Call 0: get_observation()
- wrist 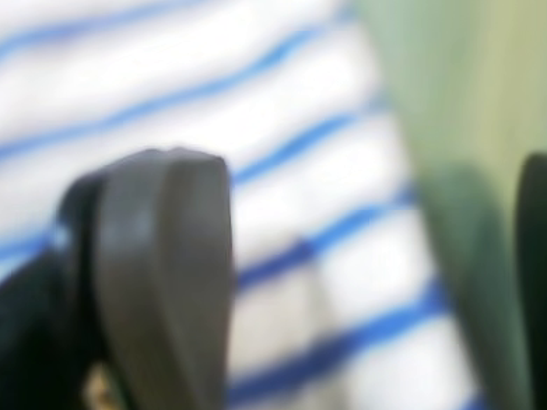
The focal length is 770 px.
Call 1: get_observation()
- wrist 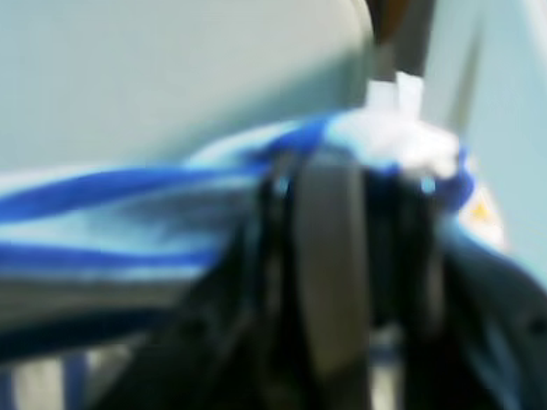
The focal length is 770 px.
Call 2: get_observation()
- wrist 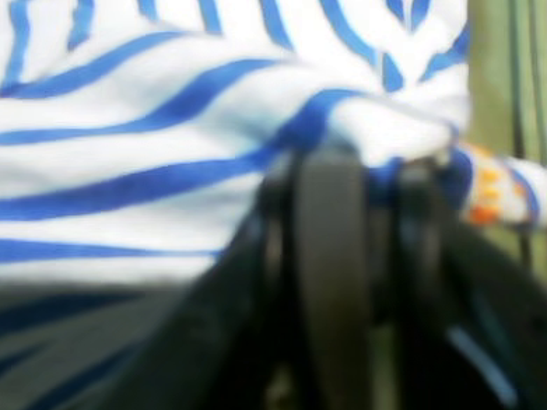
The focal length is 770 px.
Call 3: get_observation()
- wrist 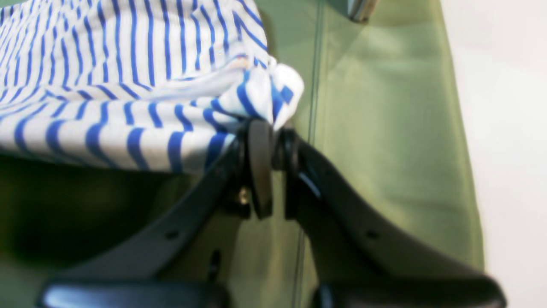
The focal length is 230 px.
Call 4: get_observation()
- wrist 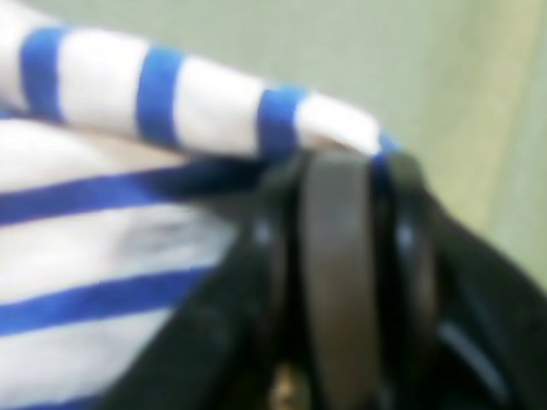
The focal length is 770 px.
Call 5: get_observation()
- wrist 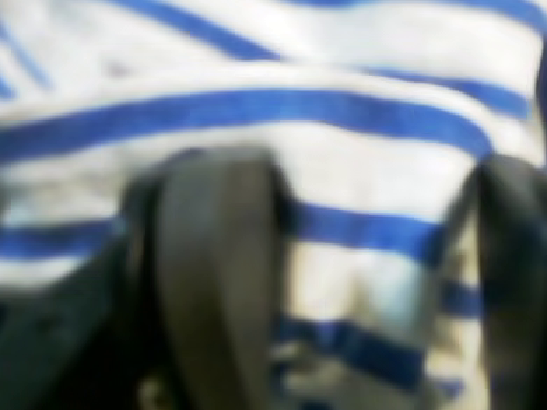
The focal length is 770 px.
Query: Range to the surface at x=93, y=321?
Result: 8.4 centimetres.
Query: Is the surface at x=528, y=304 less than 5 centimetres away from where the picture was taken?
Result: No.
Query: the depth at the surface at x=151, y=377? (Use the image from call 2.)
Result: 7.8 centimetres.
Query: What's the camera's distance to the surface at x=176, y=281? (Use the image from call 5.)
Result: 8.4 centimetres.
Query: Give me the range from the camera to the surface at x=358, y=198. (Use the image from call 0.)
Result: 12.9 centimetres.
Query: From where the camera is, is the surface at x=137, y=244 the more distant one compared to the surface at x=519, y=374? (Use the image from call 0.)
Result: No.
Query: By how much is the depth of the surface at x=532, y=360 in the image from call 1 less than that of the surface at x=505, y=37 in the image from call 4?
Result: 7.3 centimetres.
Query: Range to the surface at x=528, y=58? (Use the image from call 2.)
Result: 21.2 centimetres.
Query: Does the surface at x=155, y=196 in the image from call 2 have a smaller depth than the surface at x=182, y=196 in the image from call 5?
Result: No.
